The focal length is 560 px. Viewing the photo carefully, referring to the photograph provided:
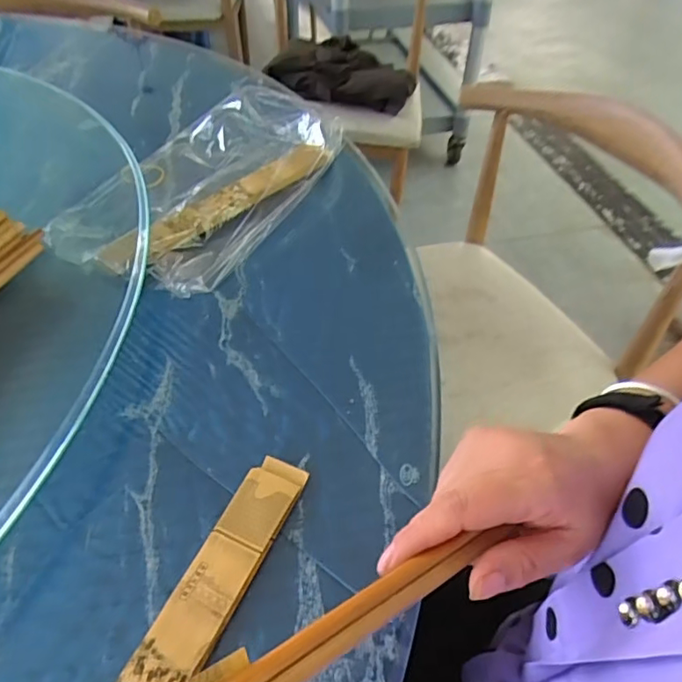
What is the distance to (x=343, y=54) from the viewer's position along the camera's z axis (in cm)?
138.0

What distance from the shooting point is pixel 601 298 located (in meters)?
1.574

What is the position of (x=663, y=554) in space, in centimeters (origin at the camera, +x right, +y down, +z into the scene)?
(12.9, 8.5, 22.3)

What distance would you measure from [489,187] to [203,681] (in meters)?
0.871

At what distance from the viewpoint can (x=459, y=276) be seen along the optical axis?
95.7 cm

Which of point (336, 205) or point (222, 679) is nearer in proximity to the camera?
point (222, 679)

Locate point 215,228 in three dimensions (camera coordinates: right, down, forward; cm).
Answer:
(-11.4, -10.3, 50.8)

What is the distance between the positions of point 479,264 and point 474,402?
0.317 m

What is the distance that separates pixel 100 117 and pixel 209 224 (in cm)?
22.1

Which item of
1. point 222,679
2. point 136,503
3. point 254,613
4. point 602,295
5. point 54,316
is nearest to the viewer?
point 222,679

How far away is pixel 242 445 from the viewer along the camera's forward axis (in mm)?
365

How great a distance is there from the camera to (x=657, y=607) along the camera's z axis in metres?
0.218

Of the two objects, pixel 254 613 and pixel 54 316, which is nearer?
pixel 254 613

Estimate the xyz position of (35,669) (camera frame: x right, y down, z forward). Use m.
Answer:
(-0.152, 0.163, 0.277)

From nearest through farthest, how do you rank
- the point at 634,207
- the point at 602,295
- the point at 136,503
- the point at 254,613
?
the point at 254,613 < the point at 136,503 < the point at 602,295 < the point at 634,207

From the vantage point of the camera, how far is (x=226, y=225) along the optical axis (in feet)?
1.677

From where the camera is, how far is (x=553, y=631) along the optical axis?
29.4 cm

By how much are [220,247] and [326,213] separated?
13.4 cm

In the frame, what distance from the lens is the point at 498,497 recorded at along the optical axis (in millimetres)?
240

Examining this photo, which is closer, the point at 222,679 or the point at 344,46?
the point at 222,679

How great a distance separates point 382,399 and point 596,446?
14.3 cm

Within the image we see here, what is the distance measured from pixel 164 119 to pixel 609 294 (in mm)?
1337

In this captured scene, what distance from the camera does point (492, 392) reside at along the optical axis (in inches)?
30.93
